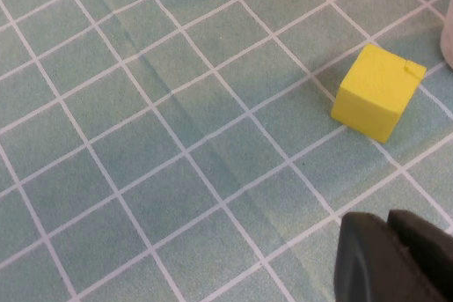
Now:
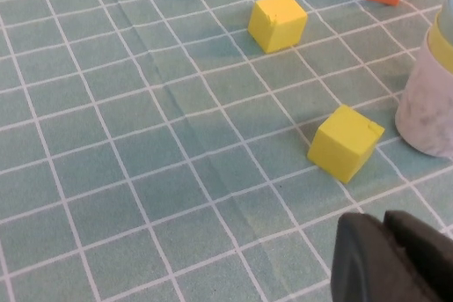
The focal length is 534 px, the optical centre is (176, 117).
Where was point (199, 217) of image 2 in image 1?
[210, 225]
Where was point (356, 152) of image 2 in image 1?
[394, 110]
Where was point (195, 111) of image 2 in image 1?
[183, 82]
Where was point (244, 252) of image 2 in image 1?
[271, 263]
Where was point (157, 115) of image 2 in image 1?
[138, 98]
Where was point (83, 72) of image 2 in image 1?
[38, 59]
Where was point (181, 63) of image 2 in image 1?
[156, 20]
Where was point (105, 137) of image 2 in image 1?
[80, 142]
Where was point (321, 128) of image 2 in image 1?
[345, 85]
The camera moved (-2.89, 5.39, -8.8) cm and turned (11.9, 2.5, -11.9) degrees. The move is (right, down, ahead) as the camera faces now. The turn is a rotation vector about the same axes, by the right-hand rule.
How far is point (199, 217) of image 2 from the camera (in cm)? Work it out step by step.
Same point in image 1: (210, 225)
Lens distortion: small
With the camera's turn undone = (210, 225) rotated by (-11.9, -2.5, 11.9) degrees = (152, 349)
Shift in y = 349 − 217 = 132 px
Pixels from centre = 349 − 117 = 232 px
Depth = (focal length × move down − pixels from centre × move ahead) / shift = (534 × 5.39 − 232 × (-8.8)) / 132 = (2878.26 − (-2041.6)) / 132 = 4919.86 / 132 = 37.3 cm
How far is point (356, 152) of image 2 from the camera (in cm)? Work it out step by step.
Same point in image 1: (394, 110)
Lens distortion: small
With the camera's turn undone = (394, 110) rotated by (-11.9, -2.5, 11.9) degrees = (358, 264)
Shift in y = 264 − 152 = 112 px
Pixels from centre = 264 − 117 = 147 px
Depth = (focal length × move down − pixels from centre × move ahead) / shift = (534 × 5.39 − 147 × (-8.8)) / 112 = (2878.26 − (-1293.6)) / 112 = 4171.86 / 112 = 37.2 cm
